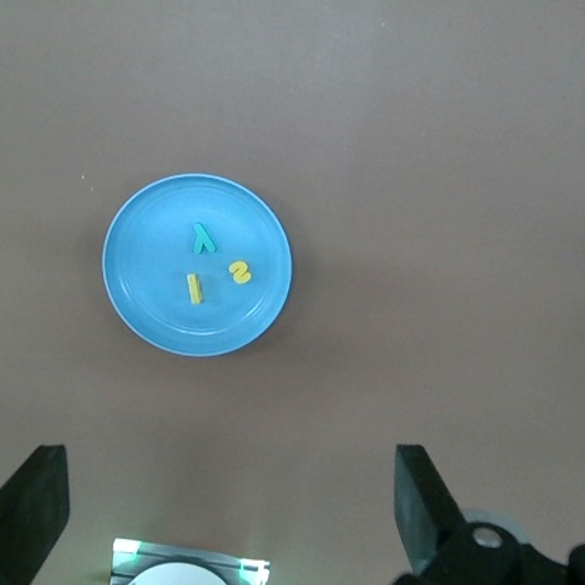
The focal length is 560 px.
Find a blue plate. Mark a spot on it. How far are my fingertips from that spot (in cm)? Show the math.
Where the fingertips would meet: pixel (233, 457), depth ≈ 16.4 cm
Blue plate: pixel (157, 244), depth ≈ 59.8 cm
Ahead = object depth - fingertip depth = 59.8 - 16.4 = 43.4 cm
Right of the fingertips ≈ -10.9 cm
Down from the fingertips ≈ -6.5 cm
Total distance = √(ahead² + right² + down²) = √(43.4² + (-10.9)² + (-6.5)²) = 45.2 cm
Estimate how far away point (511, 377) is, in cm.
63.5
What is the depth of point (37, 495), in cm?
13.0
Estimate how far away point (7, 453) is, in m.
0.66
